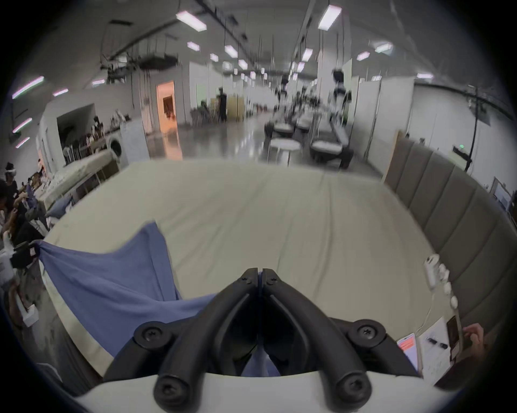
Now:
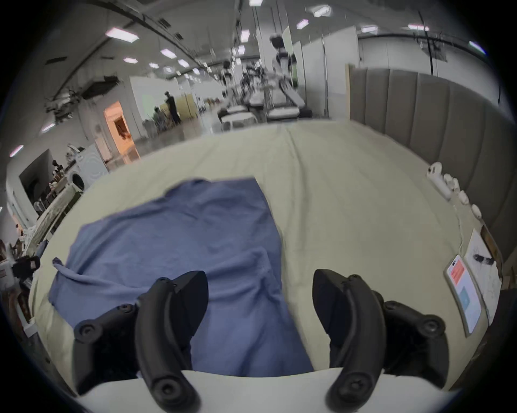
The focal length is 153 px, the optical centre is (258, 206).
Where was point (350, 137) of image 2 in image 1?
[378, 209]
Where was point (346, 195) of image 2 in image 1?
[353, 272]
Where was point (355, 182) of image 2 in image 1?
[364, 262]
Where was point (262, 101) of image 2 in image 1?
[309, 126]
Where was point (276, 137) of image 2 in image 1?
[317, 191]
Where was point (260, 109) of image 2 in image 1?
[305, 132]
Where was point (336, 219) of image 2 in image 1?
[339, 289]
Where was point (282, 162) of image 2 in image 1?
[317, 226]
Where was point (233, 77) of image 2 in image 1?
[288, 94]
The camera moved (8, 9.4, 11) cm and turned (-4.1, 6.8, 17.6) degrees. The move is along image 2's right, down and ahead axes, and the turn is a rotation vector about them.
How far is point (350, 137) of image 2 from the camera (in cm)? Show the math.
Same point in image 1: (378, 209)
Lens distortion: too large to triangulate
Depth ≈ 51.2 cm
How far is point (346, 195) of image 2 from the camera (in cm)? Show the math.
Same point in image 1: (353, 272)
Lens distortion: too large to triangulate
Depth ≈ 26.5 cm
